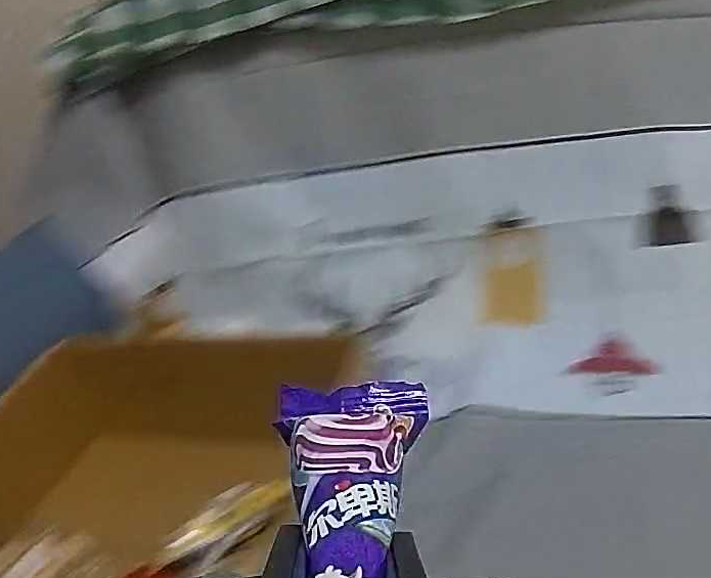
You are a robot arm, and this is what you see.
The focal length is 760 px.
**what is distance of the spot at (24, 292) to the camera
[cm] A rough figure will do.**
around 71 cm

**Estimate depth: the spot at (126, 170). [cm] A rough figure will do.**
around 84 cm

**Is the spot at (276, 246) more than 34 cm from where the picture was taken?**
yep

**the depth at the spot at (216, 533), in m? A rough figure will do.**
around 0.48 m

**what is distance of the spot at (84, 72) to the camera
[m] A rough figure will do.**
around 0.82 m

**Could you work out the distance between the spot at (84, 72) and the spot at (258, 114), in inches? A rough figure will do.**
around 8 in

